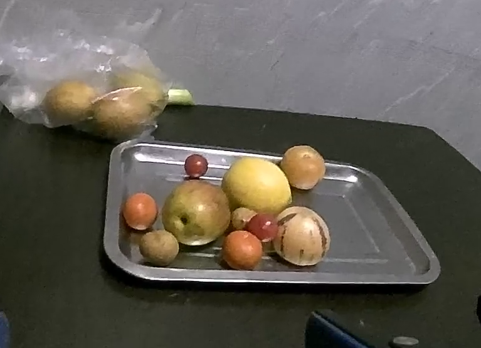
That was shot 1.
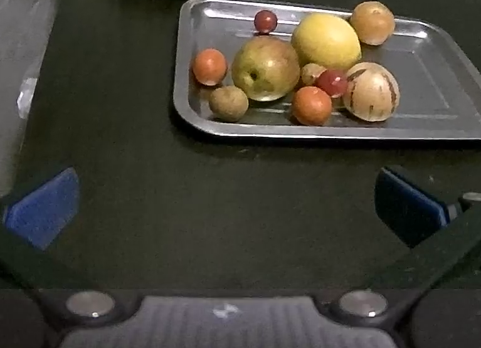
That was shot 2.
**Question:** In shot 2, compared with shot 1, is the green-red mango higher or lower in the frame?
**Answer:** Higher.

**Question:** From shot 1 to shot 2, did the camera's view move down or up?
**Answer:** Down.

